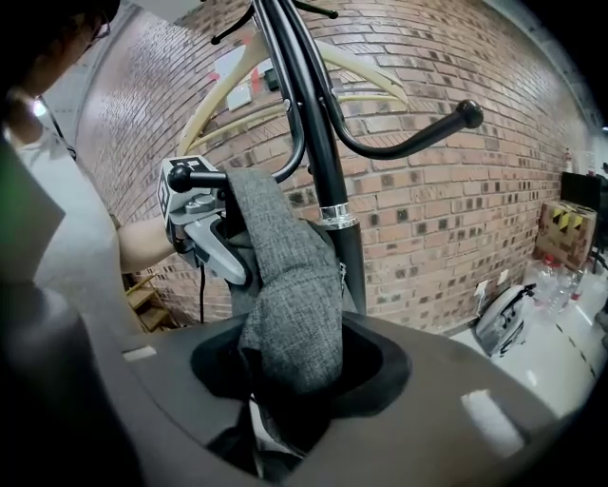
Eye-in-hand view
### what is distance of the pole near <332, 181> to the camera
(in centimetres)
13.2 centimetres

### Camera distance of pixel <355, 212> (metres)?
0.453 metres

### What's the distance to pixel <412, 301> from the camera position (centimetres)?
54.9 centimetres

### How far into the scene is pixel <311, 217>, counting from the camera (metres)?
0.483 metres

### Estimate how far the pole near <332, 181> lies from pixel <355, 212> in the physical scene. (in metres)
0.352 metres

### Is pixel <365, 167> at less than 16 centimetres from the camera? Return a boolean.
false

